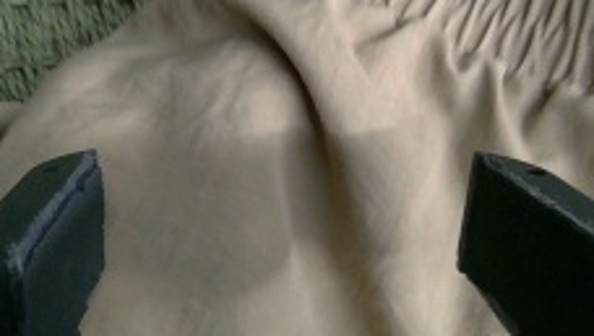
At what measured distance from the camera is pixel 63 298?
77 mm

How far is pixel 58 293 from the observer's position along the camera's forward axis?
0.076 metres

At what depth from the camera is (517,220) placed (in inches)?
3.57

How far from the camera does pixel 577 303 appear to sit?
78mm

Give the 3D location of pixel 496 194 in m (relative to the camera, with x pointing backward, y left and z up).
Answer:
(-0.096, -0.032, -0.004)

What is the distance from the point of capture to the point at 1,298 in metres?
0.063

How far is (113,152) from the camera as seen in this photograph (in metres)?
0.162

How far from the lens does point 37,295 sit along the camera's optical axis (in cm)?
6.8

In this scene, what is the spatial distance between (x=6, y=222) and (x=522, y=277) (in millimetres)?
75

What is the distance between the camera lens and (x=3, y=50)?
0.574ft

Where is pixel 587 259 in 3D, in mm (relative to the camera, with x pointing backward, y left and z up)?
(-77, -37, -12)
